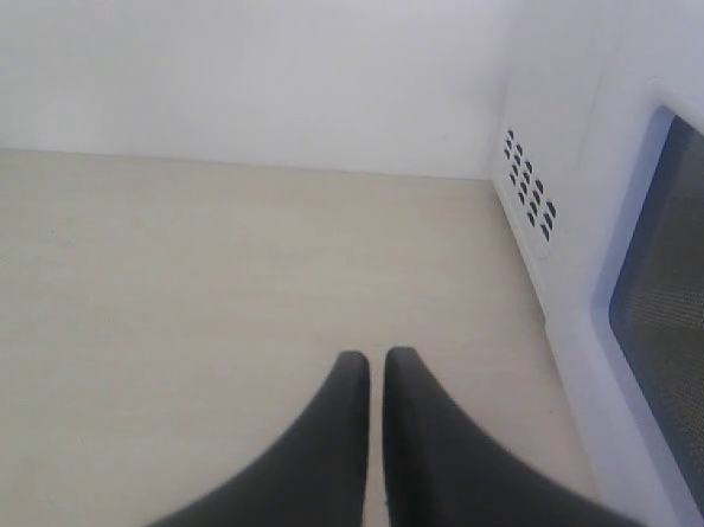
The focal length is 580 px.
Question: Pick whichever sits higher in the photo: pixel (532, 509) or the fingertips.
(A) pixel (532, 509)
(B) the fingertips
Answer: (B) the fingertips

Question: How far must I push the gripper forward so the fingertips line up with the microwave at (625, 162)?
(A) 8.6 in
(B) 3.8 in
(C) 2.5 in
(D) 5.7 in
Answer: (D) 5.7 in

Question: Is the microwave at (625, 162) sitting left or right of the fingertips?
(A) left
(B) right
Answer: (B) right

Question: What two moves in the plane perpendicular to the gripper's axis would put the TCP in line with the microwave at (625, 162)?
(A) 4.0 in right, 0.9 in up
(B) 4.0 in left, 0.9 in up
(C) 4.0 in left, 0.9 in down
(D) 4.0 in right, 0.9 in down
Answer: (A) 4.0 in right, 0.9 in up

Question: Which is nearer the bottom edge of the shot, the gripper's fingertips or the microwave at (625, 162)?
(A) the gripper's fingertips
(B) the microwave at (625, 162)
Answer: (A) the gripper's fingertips

